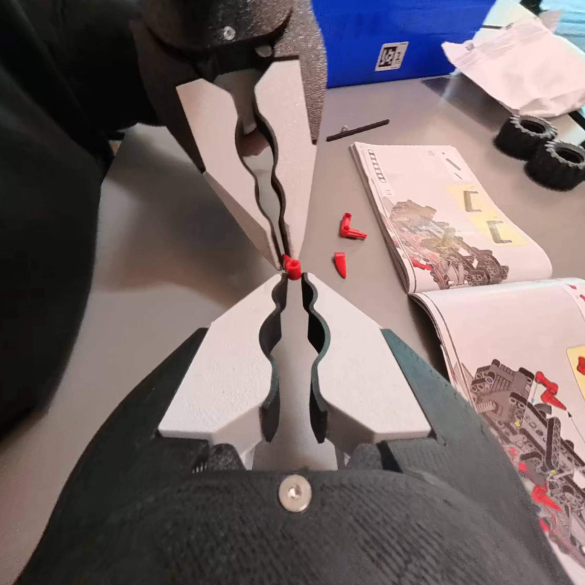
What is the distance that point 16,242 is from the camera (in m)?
0.147

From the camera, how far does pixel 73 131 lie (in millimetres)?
233

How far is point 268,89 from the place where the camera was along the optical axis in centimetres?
14.3

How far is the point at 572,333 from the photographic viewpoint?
0.187 metres

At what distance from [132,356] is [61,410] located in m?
0.045

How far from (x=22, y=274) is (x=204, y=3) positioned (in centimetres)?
16.2

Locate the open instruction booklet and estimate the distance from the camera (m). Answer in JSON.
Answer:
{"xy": [465, 220], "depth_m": 0.260}

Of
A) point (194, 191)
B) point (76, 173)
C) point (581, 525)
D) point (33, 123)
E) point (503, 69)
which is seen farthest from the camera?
point (503, 69)

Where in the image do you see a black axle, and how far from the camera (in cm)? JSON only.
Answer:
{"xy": [357, 129], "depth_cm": 33.4}

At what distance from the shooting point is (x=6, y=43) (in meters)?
0.177

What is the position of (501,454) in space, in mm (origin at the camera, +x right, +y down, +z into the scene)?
(45, 35, 58)

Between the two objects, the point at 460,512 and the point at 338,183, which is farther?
the point at 338,183

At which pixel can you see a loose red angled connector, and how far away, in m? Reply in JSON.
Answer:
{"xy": [350, 229], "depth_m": 0.242}

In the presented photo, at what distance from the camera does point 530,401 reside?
17.3 cm

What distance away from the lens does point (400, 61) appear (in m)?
0.396

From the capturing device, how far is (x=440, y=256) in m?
0.227

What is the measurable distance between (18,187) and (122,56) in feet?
0.468

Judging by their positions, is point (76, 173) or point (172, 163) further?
point (172, 163)

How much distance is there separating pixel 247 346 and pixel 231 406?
2.1 centimetres

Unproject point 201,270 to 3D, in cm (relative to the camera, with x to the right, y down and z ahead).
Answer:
(-7.1, -1.7, 21.7)
